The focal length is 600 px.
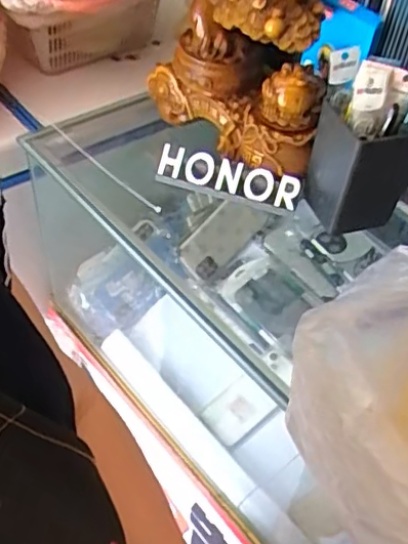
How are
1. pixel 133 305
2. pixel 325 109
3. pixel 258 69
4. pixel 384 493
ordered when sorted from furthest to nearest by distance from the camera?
1. pixel 133 305
2. pixel 258 69
3. pixel 325 109
4. pixel 384 493

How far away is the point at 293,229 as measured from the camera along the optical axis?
1046mm

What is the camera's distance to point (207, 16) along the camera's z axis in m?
0.788

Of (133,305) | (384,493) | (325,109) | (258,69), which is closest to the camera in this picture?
(384,493)

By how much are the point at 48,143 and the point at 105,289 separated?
0.784 ft

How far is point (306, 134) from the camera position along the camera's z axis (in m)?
0.764

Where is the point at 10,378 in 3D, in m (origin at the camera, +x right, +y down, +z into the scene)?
(-0.074, 0.041, 0.228)

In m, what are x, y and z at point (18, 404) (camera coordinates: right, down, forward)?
(-0.072, 0.051, 0.227)

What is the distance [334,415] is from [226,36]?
0.549 metres

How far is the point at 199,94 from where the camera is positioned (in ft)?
2.697

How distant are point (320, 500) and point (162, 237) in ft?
1.591

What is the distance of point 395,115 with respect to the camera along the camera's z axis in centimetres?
68.5

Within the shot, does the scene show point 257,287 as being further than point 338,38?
Yes

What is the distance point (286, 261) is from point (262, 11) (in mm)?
436

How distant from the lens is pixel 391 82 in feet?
2.217

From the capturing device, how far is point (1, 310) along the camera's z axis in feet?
0.769

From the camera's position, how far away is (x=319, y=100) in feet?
2.535

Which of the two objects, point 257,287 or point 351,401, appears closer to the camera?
point 351,401

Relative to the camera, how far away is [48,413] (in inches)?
9.50

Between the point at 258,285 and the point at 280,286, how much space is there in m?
0.035

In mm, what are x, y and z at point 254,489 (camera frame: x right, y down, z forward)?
(70, 299, 796)

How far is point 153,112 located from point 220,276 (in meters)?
0.280

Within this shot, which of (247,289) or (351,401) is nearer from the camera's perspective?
(351,401)
